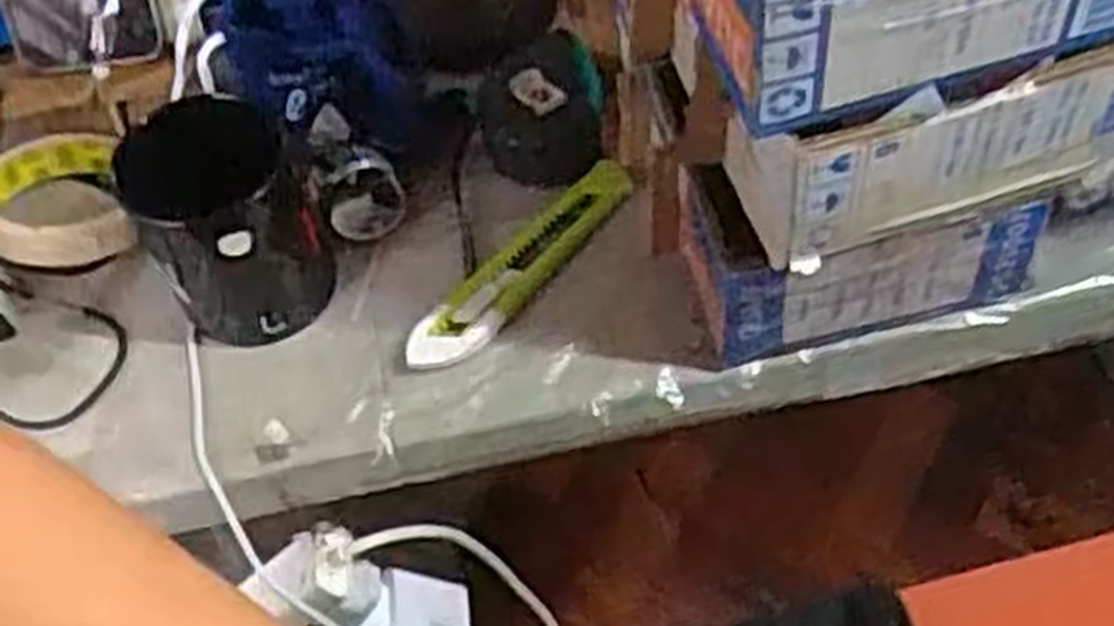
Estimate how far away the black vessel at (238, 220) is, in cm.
59.0
